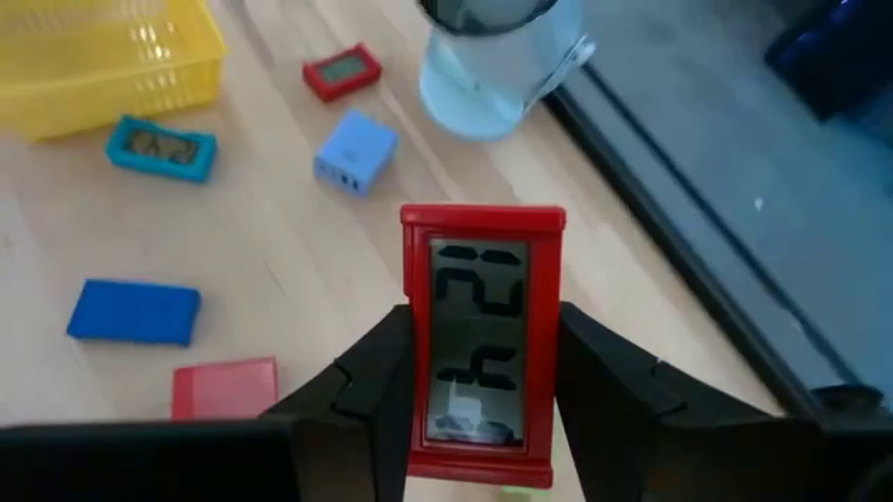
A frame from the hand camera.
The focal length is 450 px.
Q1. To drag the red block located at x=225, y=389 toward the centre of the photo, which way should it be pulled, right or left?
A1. right

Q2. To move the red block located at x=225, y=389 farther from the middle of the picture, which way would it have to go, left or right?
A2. left

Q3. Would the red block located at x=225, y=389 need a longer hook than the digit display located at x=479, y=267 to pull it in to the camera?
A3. yes

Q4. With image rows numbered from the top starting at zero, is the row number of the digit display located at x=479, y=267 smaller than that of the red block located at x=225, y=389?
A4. yes

